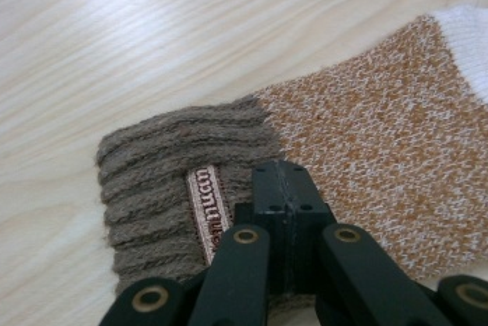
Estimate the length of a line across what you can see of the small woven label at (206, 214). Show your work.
Real span ≈ 1.1 cm
Edge pixels: (194, 217), (227, 209)
Span in the image = √((227 − 194)² + (217 − 209)²) = 34 px
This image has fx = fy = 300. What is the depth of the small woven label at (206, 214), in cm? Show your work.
Distance from the camera = focal length × real span ÷ span in the image = 300 × 1.1 ÷ 34 = 9.7 cm
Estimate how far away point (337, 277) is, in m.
0.063
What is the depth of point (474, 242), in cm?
9.8
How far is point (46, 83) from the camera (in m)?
0.150
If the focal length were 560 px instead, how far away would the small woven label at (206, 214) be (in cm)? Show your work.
Distance from the camera = focal length × real span ÷ span in the image = 560 × 1.1 ÷ 34 = 18.1 cm
